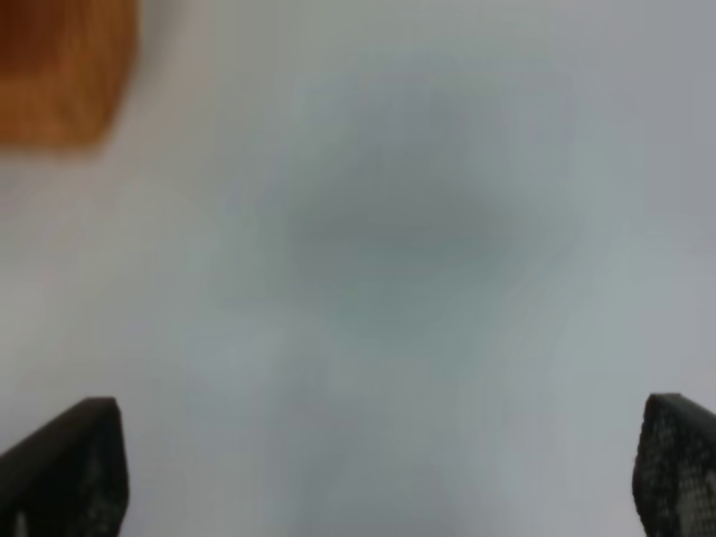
Input: From the viewpoint of this shot, is pixel (x=3, y=387) under 30 inches away? Reply YES or NO.
Output: YES
Input: Camera distance of pixel (x=94, y=215)? Reply in plain English.
Output: Roughly 15.8 inches from the viewpoint.
Input: What's the depth to pixel (x=657, y=365)? Reply in plain English.
Output: Roughly 14.1 inches from the viewpoint.
Input: Pixel (x=373, y=471) — depth? Reply in plain English.
Output: Approximately 13.2 inches.
Input: Estimate depth: pixel (x=405, y=396). Reply in plain English.
Output: The camera is 14.0 inches from pixel (x=405, y=396).
Input: What's the range from the camera to pixel (x=333, y=421)? Reply in plain English.
Output: Approximately 13.7 inches.
